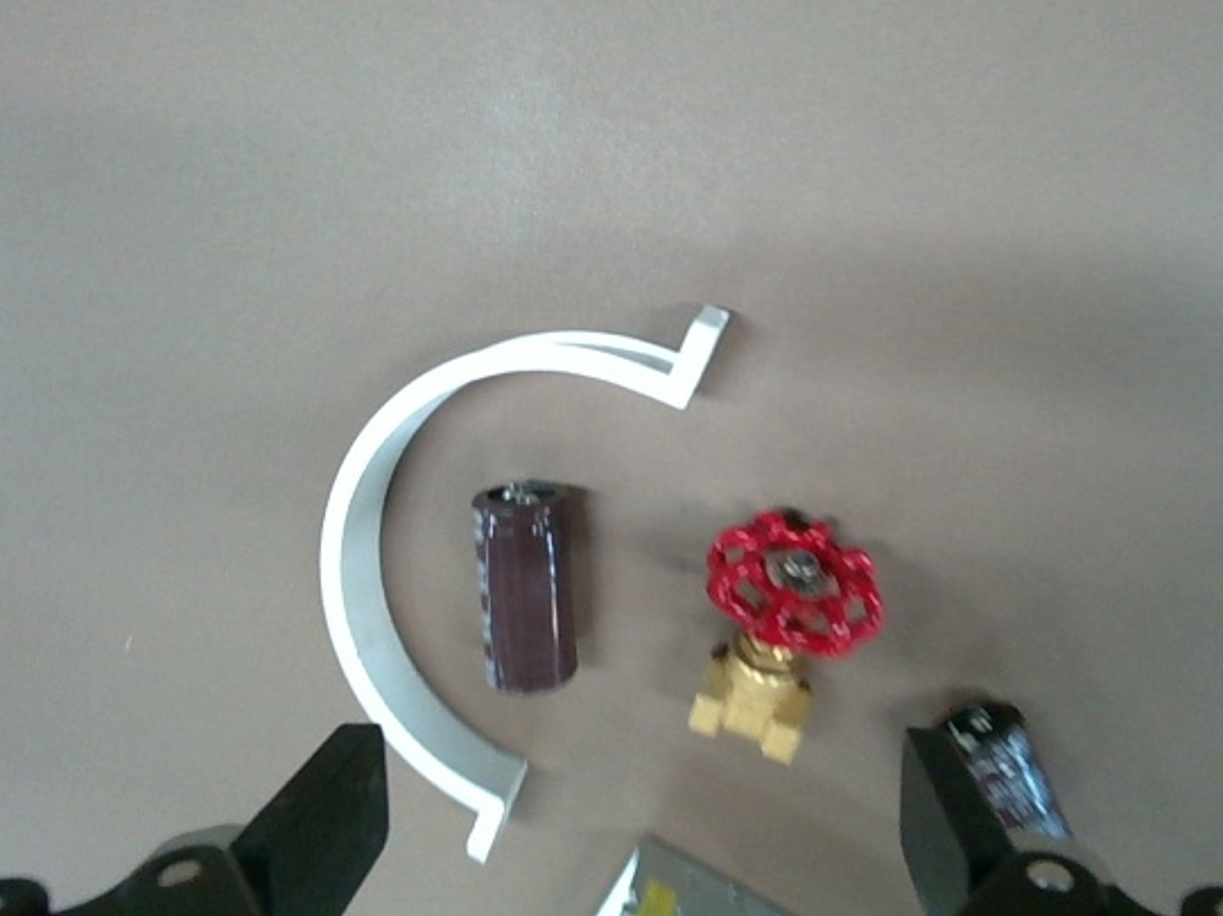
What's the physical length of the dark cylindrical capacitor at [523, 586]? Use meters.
0.065

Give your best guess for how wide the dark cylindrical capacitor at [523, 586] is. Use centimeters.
2.8

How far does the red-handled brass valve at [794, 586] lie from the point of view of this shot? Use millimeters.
243

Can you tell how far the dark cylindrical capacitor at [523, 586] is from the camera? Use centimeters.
26.6

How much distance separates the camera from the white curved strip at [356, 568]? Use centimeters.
29.0

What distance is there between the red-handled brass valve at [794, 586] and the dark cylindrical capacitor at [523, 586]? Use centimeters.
8.3

